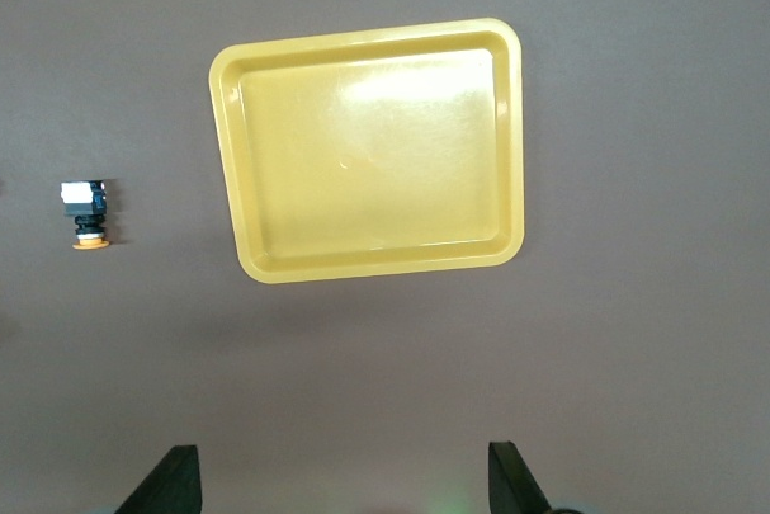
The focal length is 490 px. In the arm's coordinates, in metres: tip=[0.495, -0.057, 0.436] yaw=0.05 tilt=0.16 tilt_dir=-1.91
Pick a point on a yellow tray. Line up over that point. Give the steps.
Yellow tray: pixel (372, 147)
Going straight down, the gripper lands at: (386, 228)
Error right in the image ≈ -0.014 m
Error up in the image ≈ 0.094 m
Image right, in the arm's axes = (cos(yaw), sin(yaw)) = (cos(0.05), sin(0.05)) = (0.999, 0.050)
Image up, in the arm's axes = (-sin(yaw), cos(yaw)) = (-0.050, 0.999)
Move = error right × image right + error up × image up = -0.014 × (0.999, 0.050) + 0.094 × (-0.050, 0.999) = (-0.019, 0.093) m
Goal = tip + move = (0.495, -0.057) + (-0.019, 0.093) = (0.476, 0.036) m
Distance to move = √((-0.019)² + 0.093²) = 0.095 m
Already lined up (within 0.02 m)? 0.095 ≥ 0.02, so no
